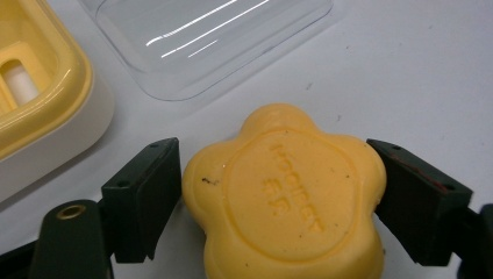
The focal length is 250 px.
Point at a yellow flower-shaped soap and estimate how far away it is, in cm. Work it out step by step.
Pixel: (285, 184)
Edges: (183, 191), (383, 191)
Size in the image = 383 - 183 = 200 px
Actual size ≈ 5.3 cm
Distance = focal length * actual size / size in the image = 250 * 5.3 / 200 = 6.6 cm
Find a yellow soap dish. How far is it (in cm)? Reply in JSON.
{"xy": [55, 113], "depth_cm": 8.3}
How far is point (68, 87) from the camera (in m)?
0.085
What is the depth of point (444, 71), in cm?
13.3
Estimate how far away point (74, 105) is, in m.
0.087
